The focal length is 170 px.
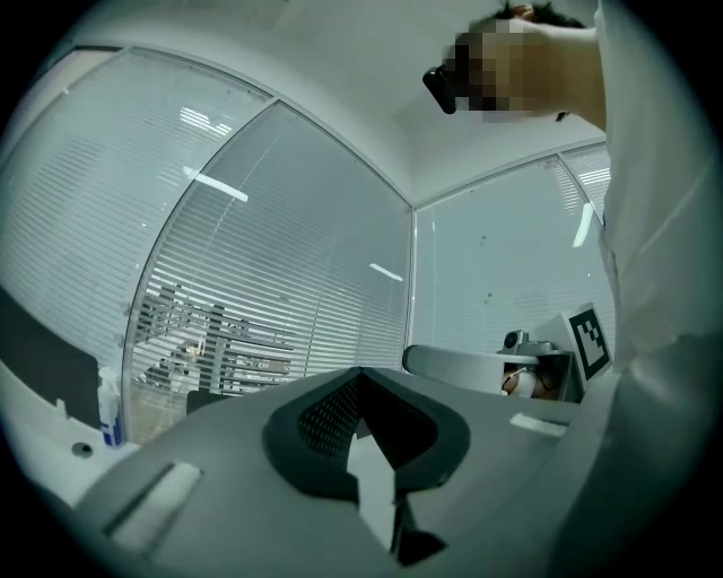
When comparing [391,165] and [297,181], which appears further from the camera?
[391,165]

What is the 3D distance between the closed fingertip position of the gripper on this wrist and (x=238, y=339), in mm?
563

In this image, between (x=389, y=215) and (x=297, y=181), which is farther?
(x=389, y=215)

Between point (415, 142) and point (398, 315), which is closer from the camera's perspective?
point (398, 315)

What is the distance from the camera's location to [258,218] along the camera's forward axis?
56.1 centimetres

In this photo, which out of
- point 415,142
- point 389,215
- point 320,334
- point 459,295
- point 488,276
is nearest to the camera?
point 320,334

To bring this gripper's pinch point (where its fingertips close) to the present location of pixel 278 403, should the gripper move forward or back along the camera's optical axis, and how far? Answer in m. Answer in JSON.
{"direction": "back", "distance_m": 0.053}

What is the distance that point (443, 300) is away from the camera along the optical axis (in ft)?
3.196

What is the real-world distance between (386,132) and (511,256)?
1.582 metres

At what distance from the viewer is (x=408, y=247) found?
48.11 inches

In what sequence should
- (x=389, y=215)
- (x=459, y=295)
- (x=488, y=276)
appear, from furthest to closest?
(x=389, y=215) > (x=459, y=295) > (x=488, y=276)

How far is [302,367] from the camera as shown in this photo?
1.956 ft

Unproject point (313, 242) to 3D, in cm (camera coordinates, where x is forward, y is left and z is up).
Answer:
(70.9, 21.1, 18.7)

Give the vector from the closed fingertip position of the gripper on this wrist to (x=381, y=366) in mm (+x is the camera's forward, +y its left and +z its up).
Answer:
(762, -95, -390)

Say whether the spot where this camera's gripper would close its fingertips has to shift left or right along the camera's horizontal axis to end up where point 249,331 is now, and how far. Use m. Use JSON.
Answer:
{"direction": "left", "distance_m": 0.387}

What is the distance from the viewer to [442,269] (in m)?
1.043

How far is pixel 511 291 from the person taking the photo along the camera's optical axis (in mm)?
698

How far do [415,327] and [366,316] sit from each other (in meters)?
0.400

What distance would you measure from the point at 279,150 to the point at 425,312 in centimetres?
120.4

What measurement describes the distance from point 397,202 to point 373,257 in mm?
595

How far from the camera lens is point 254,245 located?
21.51 inches

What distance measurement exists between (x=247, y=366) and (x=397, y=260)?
3.201 ft

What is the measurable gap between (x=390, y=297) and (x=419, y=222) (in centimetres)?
72.4

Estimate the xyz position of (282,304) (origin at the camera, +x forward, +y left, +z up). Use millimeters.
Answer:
(590, 292, -70)

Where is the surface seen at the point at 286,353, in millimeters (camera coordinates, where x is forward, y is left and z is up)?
(567, 278, -252)

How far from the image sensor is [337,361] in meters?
0.703

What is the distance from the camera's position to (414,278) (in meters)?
1.171
